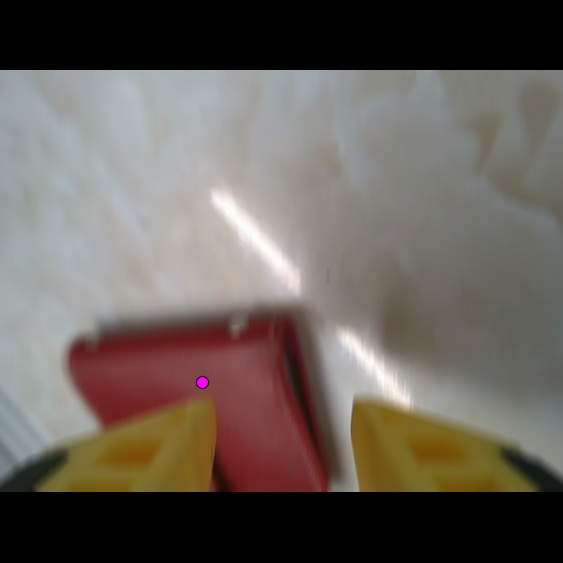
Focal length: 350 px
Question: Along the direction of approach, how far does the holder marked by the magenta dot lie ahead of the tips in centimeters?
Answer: Looks like 2.7 cm.

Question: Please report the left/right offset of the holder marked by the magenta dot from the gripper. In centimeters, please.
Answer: About 2.8 cm left.

